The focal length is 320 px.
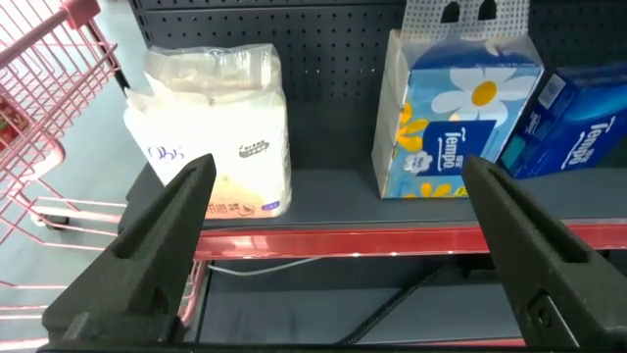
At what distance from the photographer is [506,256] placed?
0.098m

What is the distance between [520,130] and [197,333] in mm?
750

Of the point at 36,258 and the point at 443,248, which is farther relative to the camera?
the point at 36,258

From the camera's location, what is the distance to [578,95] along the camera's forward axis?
37.5 cm

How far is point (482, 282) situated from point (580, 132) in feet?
1.634

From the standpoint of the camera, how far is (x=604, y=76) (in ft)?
1.253

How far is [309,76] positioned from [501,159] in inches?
13.43

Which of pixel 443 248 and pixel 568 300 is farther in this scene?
pixel 443 248

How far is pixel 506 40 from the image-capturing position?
0.330 m

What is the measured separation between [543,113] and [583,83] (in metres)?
0.050

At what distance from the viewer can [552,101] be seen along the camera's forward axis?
40.0 cm

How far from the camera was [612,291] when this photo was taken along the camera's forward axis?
7.1 centimetres

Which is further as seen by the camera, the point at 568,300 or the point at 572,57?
the point at 572,57

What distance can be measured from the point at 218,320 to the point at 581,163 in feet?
2.481

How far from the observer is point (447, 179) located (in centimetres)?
41.9

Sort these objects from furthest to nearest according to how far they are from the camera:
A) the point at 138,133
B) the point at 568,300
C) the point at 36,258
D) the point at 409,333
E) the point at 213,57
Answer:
the point at 36,258 → the point at 409,333 → the point at 213,57 → the point at 138,133 → the point at 568,300

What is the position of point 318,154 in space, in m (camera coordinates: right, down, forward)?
(0.009, -0.034, 0.508)

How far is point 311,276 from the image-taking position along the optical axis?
2.635 feet

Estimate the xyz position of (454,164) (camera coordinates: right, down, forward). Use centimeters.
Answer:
(17.3, -1.5, 39.8)

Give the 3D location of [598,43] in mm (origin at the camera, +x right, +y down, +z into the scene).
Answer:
(475, -221, 541)

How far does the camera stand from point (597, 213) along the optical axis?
17.36 inches

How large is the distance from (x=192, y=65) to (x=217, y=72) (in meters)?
0.035

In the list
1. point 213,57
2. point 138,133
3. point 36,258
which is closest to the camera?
point 138,133
